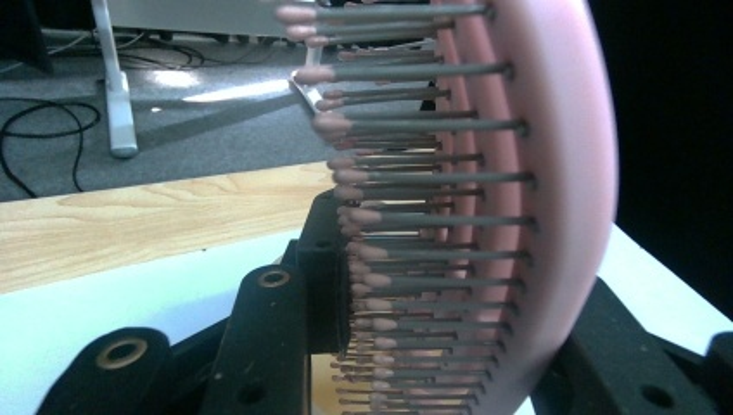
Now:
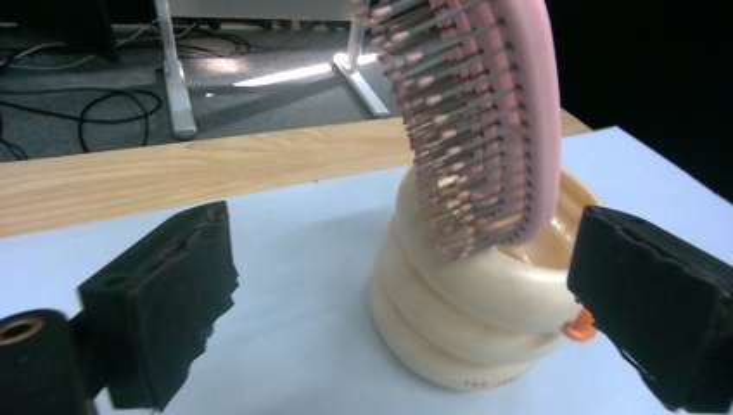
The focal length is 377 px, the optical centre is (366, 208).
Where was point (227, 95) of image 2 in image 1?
[175, 111]
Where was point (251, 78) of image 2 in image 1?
[202, 93]
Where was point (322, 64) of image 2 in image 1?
[279, 81]
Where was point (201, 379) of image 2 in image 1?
out of view
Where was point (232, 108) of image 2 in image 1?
[180, 124]
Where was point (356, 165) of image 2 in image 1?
[265, 221]
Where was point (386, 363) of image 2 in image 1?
out of view
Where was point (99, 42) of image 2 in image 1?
[30, 49]
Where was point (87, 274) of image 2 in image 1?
out of view
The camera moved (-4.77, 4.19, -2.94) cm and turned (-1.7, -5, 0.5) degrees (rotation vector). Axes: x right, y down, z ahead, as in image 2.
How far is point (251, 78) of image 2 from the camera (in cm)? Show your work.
Match in image 1: (202, 93)
Lens distortion: small
Corrected for the turn = (202, 93) rotated by (1.7, 5, -0.5) degrees = (237, 86)
Parallax in x = 237 - 251 = -14 px
Pixels from centre = 237 - 366 = -129 px
Depth = (focal length * move right - pixels from centre * move ahead) / parallax = (377 * (-4.77) - (-129) * (-2.94)) / (-14) = (-1798.29 - 379.26) / (-14) = -2177.55 / (-14) = 155.5 cm
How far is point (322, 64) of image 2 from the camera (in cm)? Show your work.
Match in image 1: (279, 81)
Lens distortion: small
Corrected for the turn = (279, 81) rotated by (1.7, 5, -0.5) degrees = (311, 71)
Parallax in x = 311 - 322 = -11 px
Pixels from centre = 311 - 366 = -55 px
Depth = (focal length * move right - pixels from centre * move ahead) / parallax = (377 * (-4.77) - (-55) * (-2.94)) / (-11) = (-1798.29 - 161.7) / (-11) = -1959.99 / (-11) = 178.2 cm
